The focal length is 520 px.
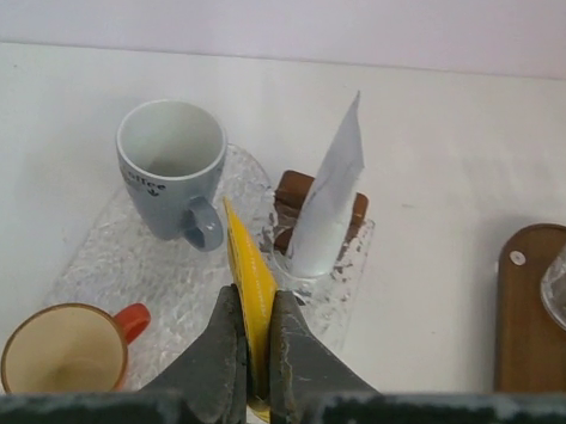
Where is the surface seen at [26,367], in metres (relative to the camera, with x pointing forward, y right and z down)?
(0.276, -0.142, 0.086)

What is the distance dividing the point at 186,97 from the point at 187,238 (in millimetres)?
174

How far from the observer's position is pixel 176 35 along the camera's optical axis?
495 millimetres

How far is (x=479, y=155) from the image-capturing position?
0.491 m

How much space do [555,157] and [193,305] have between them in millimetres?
376

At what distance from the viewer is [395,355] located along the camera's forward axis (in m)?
0.361

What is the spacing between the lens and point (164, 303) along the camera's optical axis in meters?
0.355

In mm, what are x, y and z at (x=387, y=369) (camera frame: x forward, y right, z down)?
(354, 72, 110)

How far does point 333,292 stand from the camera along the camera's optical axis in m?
0.383

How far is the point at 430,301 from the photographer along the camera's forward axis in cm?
39.1

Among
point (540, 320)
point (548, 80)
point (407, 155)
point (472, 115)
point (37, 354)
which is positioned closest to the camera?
point (37, 354)

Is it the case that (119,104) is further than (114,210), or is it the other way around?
(119,104)

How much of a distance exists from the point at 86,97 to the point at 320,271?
0.283m

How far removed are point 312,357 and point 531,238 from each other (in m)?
0.367

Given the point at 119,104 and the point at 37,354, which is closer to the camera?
the point at 37,354

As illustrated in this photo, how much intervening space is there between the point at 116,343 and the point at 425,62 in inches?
16.48

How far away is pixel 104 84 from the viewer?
1.553ft

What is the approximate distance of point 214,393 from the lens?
76 mm

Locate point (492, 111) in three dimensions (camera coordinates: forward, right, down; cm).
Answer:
(52.9, 21.1, -10.1)

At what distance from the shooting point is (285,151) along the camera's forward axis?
0.458 metres

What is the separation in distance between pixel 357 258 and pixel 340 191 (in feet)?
0.533

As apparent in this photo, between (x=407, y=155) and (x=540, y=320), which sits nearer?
(x=540, y=320)

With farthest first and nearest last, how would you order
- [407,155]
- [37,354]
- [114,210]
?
1. [407,155]
2. [114,210]
3. [37,354]
